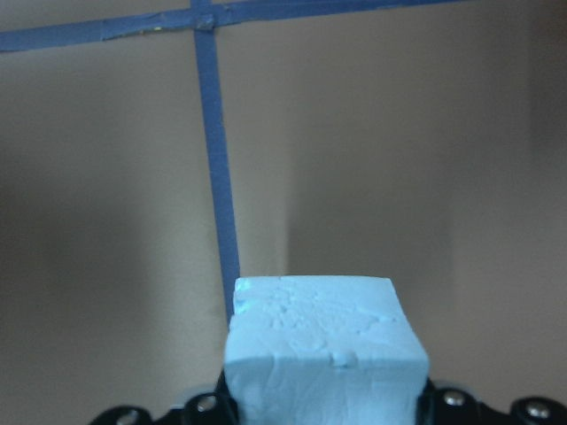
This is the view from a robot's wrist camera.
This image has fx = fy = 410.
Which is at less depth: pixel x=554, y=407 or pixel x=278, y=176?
Pixel x=554, y=407
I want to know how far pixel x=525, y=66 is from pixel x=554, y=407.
156 mm
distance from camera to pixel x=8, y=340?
228 mm
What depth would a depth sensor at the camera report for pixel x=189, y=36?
197 mm
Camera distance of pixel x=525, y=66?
192 mm
